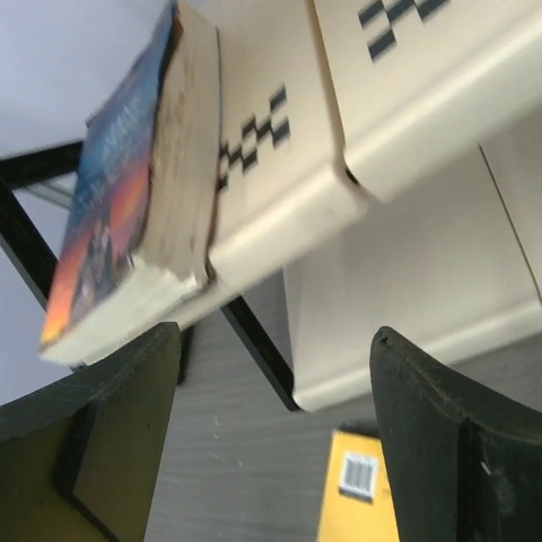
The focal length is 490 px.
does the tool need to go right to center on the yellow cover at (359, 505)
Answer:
yes
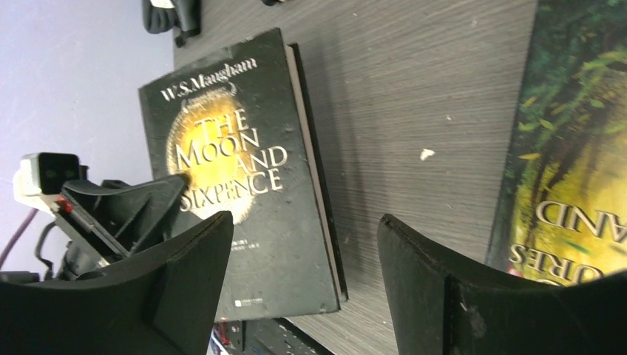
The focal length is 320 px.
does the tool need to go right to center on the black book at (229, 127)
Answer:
no
